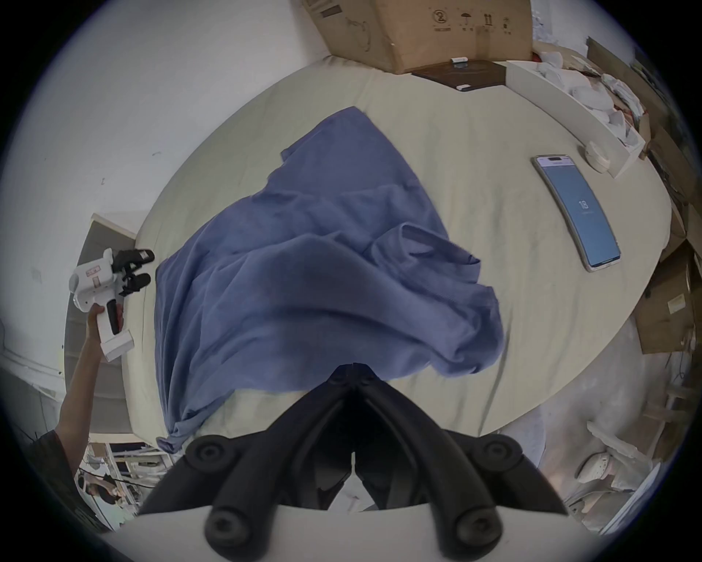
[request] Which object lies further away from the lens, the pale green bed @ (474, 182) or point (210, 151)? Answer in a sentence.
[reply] For the pale green bed @ (474, 182) versus point (210, 151), the deeper object is point (210, 151).
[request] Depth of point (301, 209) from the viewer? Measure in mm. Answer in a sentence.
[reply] The camera sees point (301, 209) at a depth of 250 millimeters.
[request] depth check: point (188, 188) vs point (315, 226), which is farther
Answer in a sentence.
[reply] When point (188, 188) and point (315, 226) are compared by camera distance, the farther is point (188, 188).
